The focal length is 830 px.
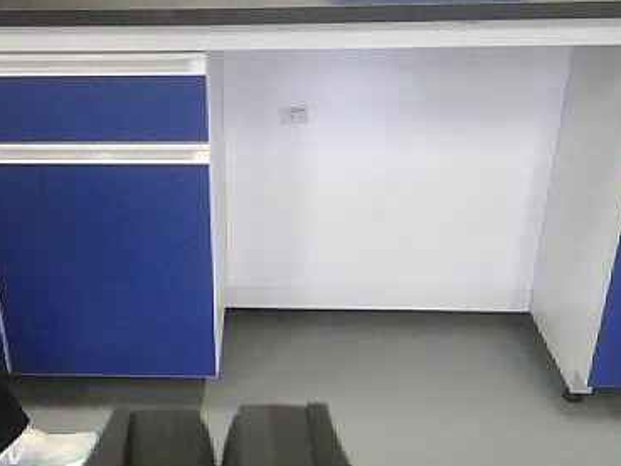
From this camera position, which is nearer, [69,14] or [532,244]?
[69,14]

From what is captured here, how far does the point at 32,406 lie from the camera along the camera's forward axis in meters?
1.543

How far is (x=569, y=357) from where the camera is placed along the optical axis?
1.601 metres

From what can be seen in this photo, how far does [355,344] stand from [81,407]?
22.92 inches

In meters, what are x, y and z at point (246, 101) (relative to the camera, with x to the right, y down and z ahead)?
(-0.125, -0.258, 1.626)

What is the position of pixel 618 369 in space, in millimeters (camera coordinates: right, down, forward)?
(525, 236, 1499)

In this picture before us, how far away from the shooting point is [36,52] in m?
1.222

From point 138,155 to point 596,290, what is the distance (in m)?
0.807

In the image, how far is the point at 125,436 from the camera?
0.338 ft

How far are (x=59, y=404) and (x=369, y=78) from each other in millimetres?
866

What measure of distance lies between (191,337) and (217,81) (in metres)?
0.451

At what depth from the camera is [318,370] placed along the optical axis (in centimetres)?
166.8

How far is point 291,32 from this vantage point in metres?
1.218

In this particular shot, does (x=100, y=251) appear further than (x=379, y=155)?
No

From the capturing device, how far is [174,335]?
4.759ft

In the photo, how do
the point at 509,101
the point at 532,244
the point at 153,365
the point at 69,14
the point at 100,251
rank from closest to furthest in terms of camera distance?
the point at 69,14 < the point at 100,251 < the point at 153,365 < the point at 509,101 < the point at 532,244

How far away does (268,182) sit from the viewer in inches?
66.94

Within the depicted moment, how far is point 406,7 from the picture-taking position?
3.940 ft

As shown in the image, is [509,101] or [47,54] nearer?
[47,54]

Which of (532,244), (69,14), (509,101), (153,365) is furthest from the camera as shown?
(532,244)

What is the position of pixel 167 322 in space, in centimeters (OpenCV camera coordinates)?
(-25.1, 15.7, 143.8)

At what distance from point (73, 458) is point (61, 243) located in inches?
14.01

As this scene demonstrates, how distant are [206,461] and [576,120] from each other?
1567 mm
